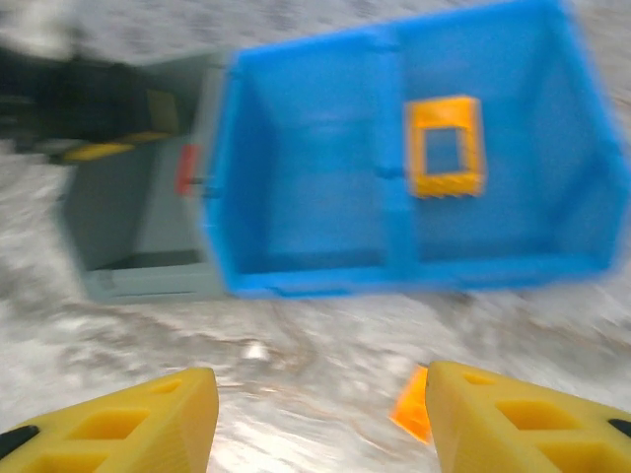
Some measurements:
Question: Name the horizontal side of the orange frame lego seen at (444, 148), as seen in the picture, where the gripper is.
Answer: Left

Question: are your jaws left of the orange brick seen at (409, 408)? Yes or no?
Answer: Yes

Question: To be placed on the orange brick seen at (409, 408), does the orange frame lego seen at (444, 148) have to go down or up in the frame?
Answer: Down

